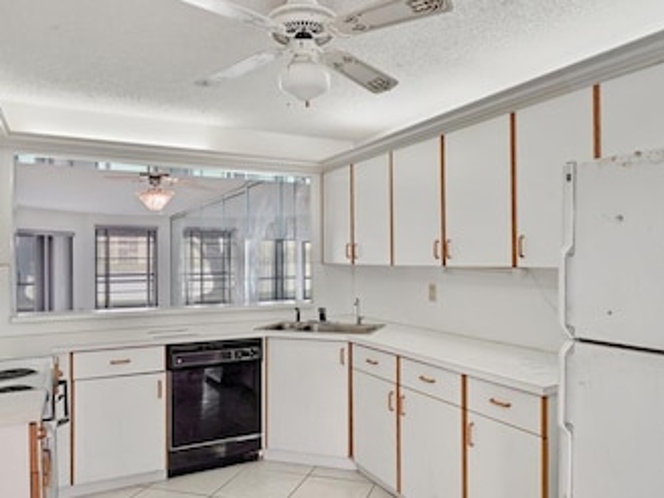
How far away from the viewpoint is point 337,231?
165 inches

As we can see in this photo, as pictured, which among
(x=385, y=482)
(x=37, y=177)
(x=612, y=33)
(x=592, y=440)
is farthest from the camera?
(x=37, y=177)

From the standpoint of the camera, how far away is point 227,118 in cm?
389

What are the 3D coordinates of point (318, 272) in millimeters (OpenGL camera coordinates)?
(-99, -201, -4497)

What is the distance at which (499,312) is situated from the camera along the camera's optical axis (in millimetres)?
3088

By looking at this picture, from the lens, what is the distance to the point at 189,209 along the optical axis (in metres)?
4.34

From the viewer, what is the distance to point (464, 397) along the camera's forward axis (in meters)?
2.49

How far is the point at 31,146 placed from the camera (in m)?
3.51

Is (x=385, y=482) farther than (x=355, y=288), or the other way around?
(x=355, y=288)

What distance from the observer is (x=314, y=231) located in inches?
176

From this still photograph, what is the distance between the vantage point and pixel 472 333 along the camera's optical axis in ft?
10.8

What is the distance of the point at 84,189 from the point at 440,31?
286 cm

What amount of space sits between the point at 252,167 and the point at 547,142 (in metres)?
2.41

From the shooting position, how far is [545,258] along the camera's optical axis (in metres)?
2.41

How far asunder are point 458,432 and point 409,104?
2110 mm

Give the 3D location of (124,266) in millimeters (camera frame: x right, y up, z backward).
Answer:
(-1620, -139, -4249)

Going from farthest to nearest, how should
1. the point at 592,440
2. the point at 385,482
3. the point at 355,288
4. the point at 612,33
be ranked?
the point at 355,288, the point at 385,482, the point at 612,33, the point at 592,440

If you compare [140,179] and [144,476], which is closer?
[144,476]

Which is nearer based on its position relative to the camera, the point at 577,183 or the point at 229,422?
the point at 577,183

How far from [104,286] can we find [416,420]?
2.60 meters

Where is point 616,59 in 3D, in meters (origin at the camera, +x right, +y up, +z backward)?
(1.12, 0.74, -2.06)

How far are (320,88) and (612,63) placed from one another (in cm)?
117

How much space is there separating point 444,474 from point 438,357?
0.57 m
